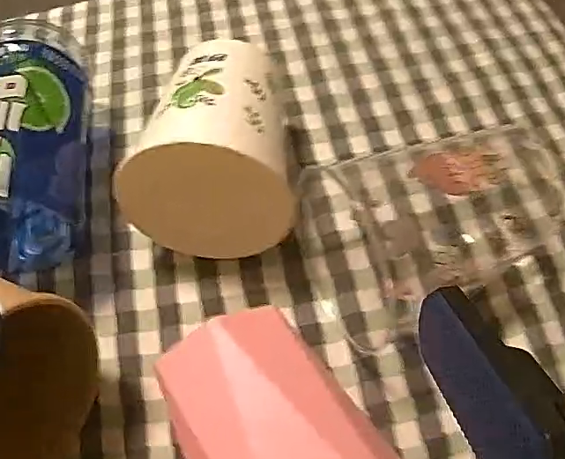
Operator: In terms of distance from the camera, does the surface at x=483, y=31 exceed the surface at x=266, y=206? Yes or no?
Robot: yes
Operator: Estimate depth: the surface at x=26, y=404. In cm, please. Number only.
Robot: 19.1
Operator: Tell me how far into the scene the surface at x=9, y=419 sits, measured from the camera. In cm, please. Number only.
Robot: 18.7
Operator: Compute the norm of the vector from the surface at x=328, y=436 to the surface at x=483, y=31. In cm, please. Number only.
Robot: 26.8
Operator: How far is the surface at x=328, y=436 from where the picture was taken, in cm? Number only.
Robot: 14.9
